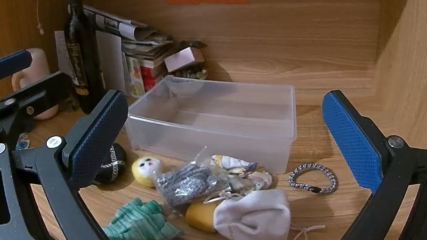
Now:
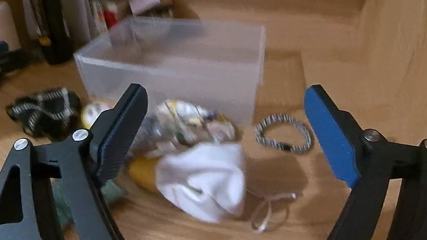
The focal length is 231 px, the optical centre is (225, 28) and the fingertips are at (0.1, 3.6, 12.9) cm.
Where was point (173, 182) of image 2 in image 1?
[229, 221]
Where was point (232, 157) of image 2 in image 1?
[278, 198]
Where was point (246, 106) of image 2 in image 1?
[281, 157]
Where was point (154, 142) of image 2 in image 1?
[211, 191]
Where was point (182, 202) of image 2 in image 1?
[237, 237]
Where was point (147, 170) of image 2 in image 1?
[206, 214]
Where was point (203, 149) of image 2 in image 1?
[254, 193]
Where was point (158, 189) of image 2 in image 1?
[215, 228]
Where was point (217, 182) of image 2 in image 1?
[268, 219]
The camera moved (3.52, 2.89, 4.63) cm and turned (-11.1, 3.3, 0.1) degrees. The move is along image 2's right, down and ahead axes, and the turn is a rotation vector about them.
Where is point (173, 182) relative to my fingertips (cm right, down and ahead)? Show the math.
In image 1: (229, 221)
Lens distortion: too large to triangulate
Depth: about 15.0 cm
Right of the camera: about -4.2 cm
Down from the camera: about 12.2 cm
From the fingertips = (right, down, depth) - fingertips = (-4.2, 12.2, 15.0) - (0.1, 3.6, 12.9) = (-4.3, 8.6, 2.1) cm
Between the fingers? no
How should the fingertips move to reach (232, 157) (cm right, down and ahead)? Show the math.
In image 1: (278, 198)
Lens distortion: too large to triangulate
Depth: about 15.3 cm
Right of the camera: about 0.5 cm
Down from the camera: about 9.7 cm
From the fingertips = (right, down, depth) - fingertips = (0.5, 9.7, 15.3) - (0.1, 3.6, 12.9) = (0.4, 6.1, 2.4) cm
Between the fingers? no
